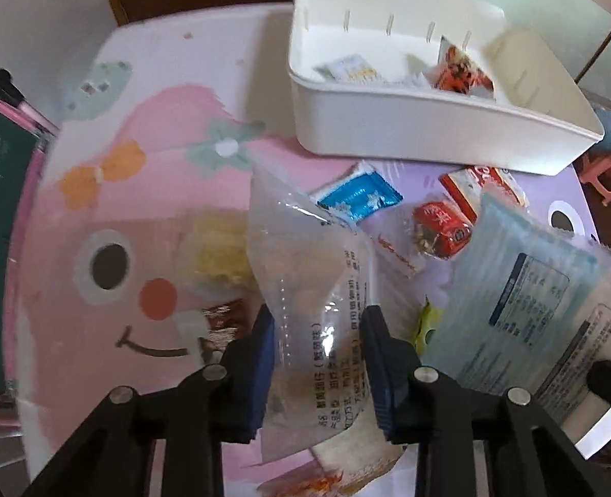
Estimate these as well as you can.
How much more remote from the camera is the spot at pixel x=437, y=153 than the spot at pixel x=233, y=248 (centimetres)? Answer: 4.0
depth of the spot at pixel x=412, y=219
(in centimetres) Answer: 23.9
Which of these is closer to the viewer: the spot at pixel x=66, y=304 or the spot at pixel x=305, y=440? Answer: spot at pixel x=305, y=440
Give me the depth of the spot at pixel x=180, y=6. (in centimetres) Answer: 103.4
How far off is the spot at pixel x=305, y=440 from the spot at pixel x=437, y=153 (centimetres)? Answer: 24.2
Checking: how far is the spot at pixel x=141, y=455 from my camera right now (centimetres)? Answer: 5.7
